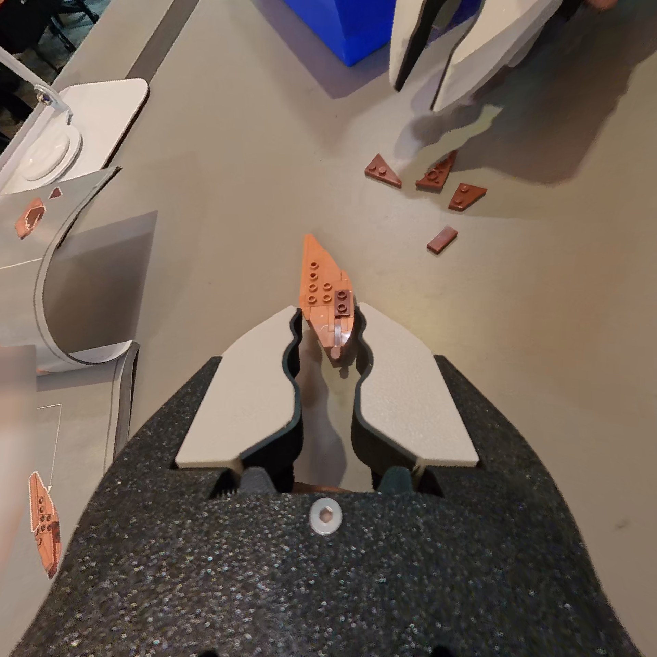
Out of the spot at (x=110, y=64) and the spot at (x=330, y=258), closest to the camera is the spot at (x=330, y=258).
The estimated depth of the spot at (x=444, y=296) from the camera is 14.7 cm.
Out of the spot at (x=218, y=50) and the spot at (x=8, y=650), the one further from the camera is the spot at (x=218, y=50).
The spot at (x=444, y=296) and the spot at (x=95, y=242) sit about 28.5 cm from each other.
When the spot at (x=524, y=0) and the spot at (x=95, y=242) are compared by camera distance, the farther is the spot at (x=95, y=242).
